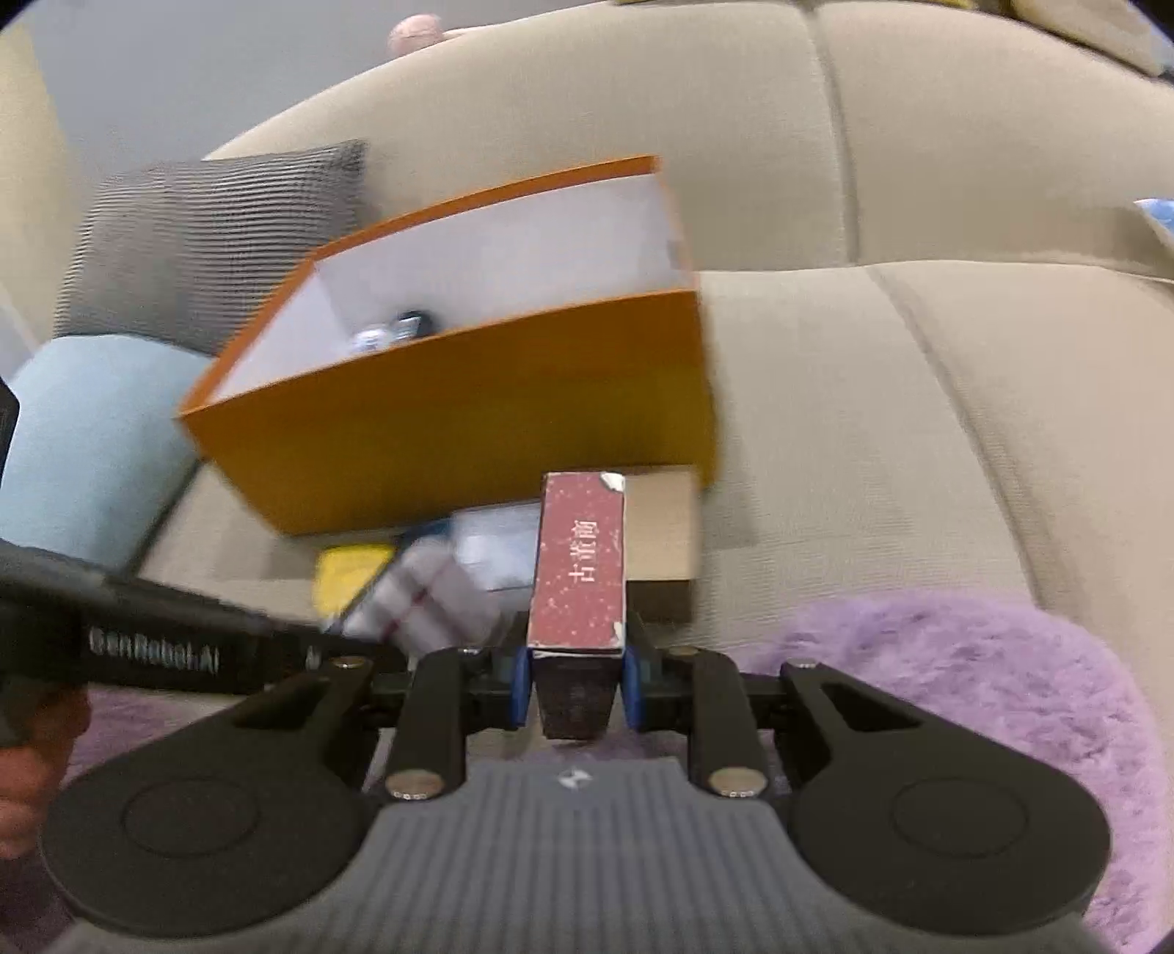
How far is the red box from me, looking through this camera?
Approximately 11.2 cm.
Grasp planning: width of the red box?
Approximately 1.9 cm.
